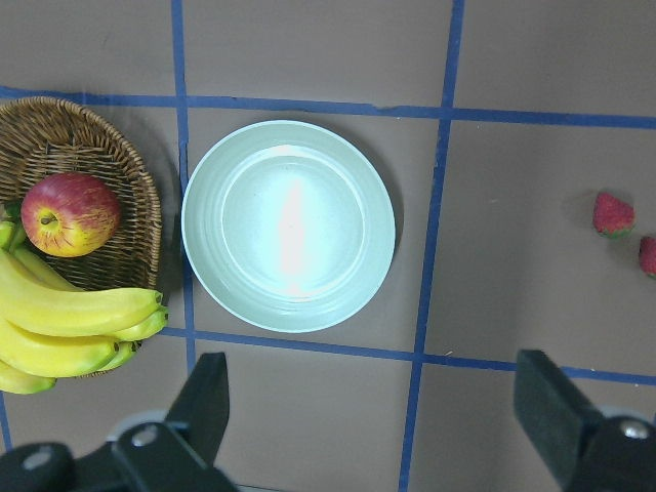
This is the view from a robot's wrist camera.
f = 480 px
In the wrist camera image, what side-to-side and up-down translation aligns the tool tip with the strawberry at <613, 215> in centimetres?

21.3cm right, 1.2cm up

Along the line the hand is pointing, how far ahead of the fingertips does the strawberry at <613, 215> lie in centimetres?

approx. 25.1cm

